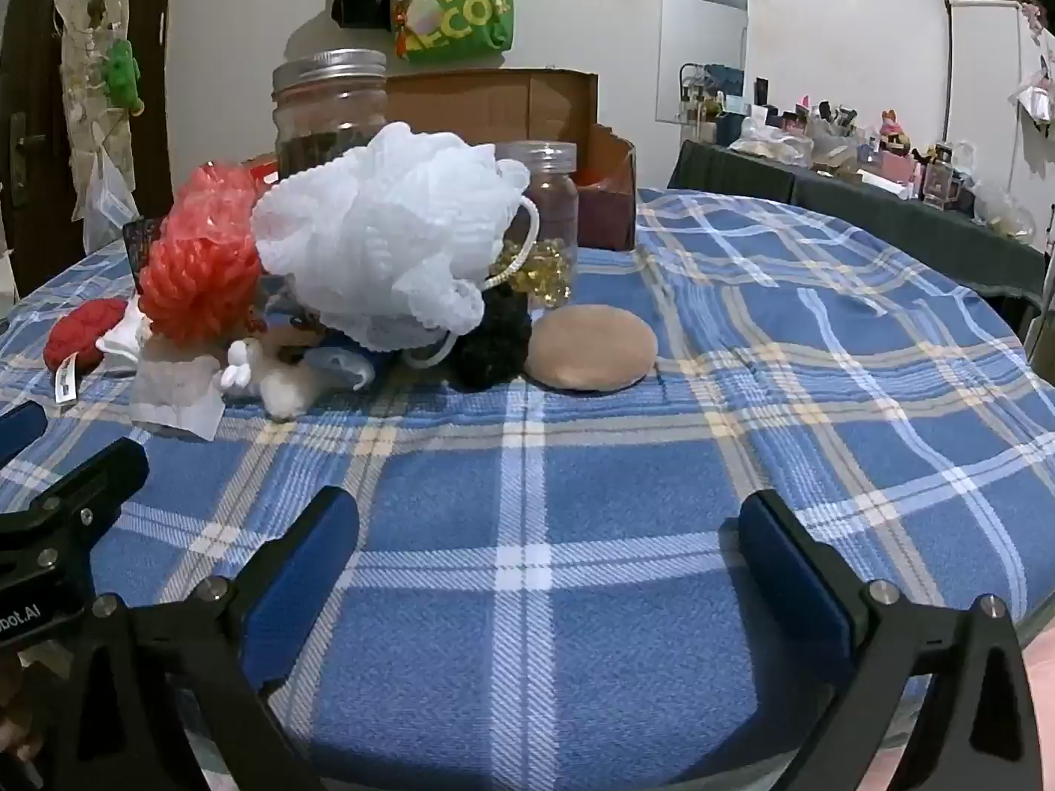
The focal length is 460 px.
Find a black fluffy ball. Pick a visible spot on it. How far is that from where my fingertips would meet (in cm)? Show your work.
Where the fingertips would meet: at (552, 489), depth ≈ 12.9 cm
Black fluffy ball: at (495, 335), depth ≈ 15.7 cm
Forward = object depth - fingertip depth = 15.7 - 12.9 = 2.8 cm
Right of the fingertips ≈ -1.9 cm
Down from the fingertips ≈ -4.6 cm
Distance = sqrt(forward^2 + right^2 + down^2) = sqrt(2.8^2 + (-1.9)^2 + (-4.6)^2) = 5.7 cm
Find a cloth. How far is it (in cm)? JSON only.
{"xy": [846, 369], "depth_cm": 17.6}
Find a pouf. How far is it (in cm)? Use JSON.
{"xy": [390, 234], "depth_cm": 11.7}
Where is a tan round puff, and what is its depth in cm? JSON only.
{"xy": [592, 348], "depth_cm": 17.0}
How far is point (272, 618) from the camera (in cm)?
6.2
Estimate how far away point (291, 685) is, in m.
0.066
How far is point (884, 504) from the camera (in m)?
0.108
